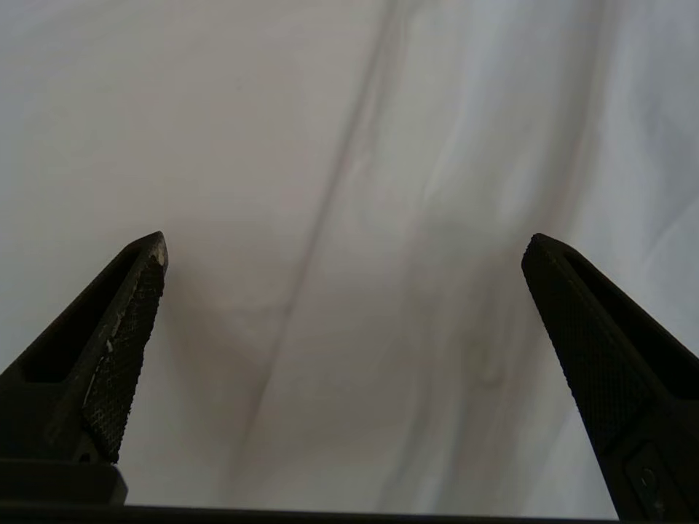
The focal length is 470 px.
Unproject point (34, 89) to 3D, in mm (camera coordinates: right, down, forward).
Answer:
(-95, -52, 135)

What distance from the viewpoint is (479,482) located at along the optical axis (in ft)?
0.434

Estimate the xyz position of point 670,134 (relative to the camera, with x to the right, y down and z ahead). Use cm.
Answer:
(8.3, -3.3, 13.2)

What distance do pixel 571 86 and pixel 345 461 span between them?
12.3 centimetres

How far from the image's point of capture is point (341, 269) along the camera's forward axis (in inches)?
5.14

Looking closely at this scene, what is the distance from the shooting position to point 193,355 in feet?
0.414

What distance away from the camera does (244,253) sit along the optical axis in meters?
0.130

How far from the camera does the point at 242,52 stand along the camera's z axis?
148mm

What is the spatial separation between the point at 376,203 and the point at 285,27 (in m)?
0.067

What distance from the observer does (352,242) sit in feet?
0.434

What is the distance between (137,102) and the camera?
0.139 meters

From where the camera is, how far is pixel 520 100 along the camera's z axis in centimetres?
14.6

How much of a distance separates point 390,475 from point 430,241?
0.208 feet

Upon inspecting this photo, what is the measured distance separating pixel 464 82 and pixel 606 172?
48mm

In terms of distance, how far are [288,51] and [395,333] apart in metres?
0.094

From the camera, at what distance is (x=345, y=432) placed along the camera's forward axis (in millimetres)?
126

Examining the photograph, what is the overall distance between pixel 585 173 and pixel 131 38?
141 millimetres

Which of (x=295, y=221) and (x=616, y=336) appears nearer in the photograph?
(x=616, y=336)

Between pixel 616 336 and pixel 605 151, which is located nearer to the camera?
pixel 616 336

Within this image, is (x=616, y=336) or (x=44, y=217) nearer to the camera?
(x=616, y=336)

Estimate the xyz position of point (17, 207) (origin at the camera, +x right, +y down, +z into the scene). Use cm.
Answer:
(-9.3, -1.6, 12.5)
